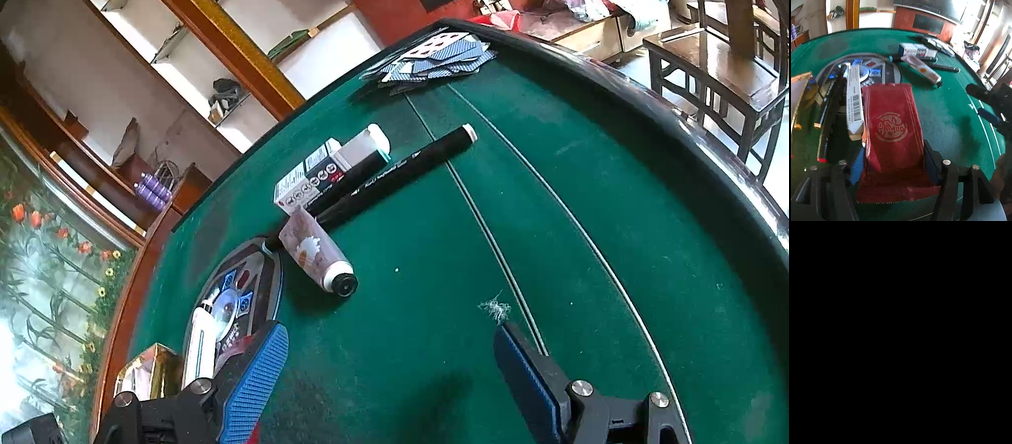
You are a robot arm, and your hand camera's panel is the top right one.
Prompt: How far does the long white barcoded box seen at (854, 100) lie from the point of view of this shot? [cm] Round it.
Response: Roughly 12cm.

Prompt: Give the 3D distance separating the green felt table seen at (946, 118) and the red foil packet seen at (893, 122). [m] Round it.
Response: Estimated: 0.11m.

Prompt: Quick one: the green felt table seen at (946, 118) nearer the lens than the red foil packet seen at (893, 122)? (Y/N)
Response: N

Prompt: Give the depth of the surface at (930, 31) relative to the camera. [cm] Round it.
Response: Around 130cm.

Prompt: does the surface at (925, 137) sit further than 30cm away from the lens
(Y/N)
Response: N

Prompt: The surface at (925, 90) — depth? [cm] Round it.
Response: About 20cm from the camera.

